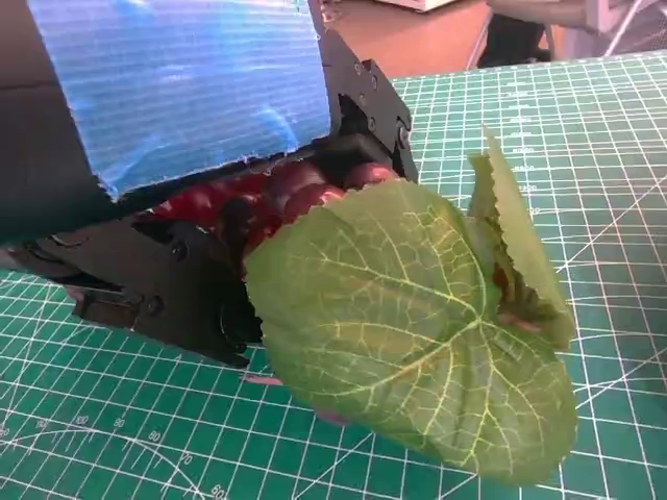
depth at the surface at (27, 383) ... 17.4 centimetres
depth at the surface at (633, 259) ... 15.6 centimetres
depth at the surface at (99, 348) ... 18.0 centimetres
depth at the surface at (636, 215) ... 17.2 centimetres
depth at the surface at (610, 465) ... 11.0 centimetres
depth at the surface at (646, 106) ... 22.9 centimetres
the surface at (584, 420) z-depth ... 11.9 centimetres
